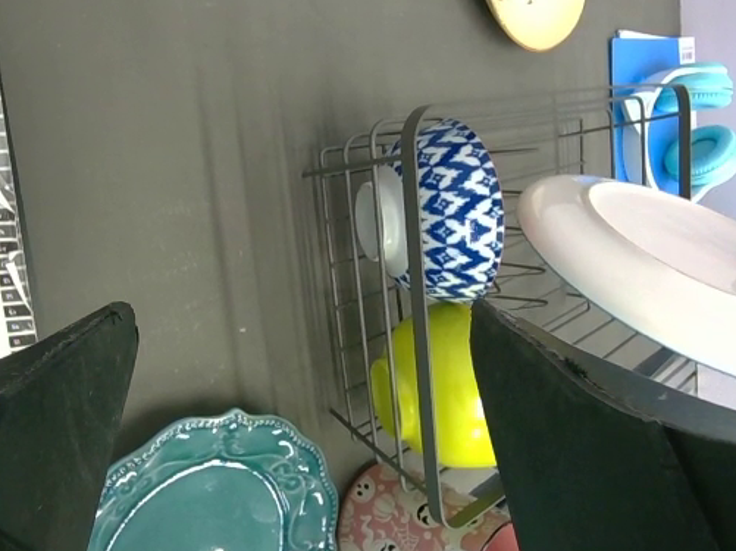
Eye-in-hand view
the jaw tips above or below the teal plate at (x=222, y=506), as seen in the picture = above
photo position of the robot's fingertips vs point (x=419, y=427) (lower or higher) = higher
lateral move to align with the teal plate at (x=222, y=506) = left: 4.8 centimetres
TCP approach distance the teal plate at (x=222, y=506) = 2.2 centimetres
